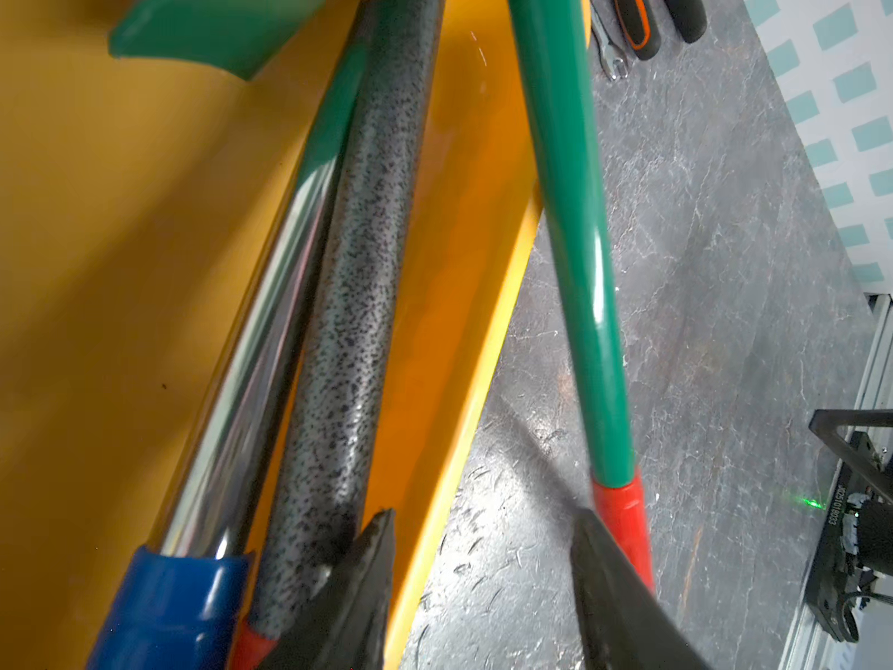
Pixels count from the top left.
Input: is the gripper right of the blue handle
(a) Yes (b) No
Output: (a) Yes
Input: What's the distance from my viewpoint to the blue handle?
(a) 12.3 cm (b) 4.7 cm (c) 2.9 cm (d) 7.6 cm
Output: (d) 7.6 cm
